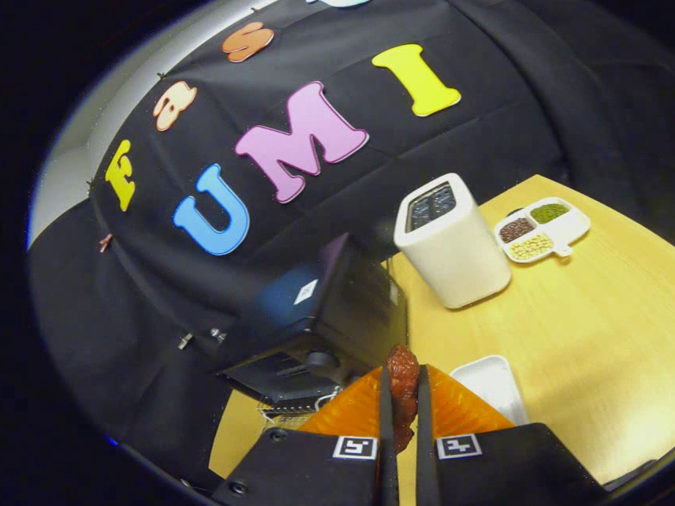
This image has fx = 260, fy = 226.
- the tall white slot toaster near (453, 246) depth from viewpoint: 29.5 cm
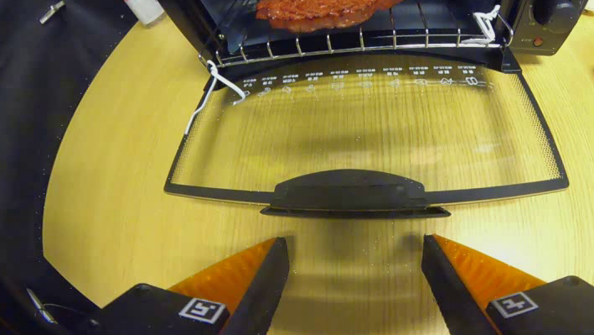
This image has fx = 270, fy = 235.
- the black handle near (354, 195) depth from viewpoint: 18.1 cm
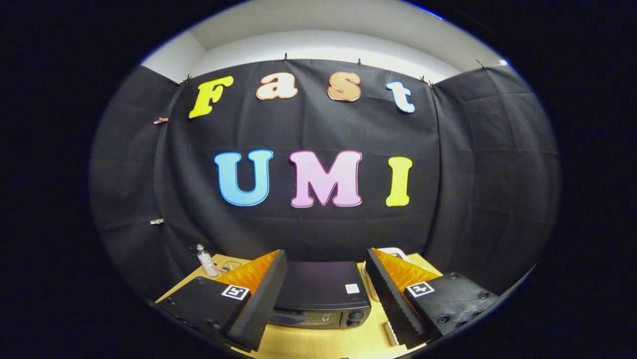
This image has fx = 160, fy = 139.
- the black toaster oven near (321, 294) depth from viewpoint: 30.0 cm
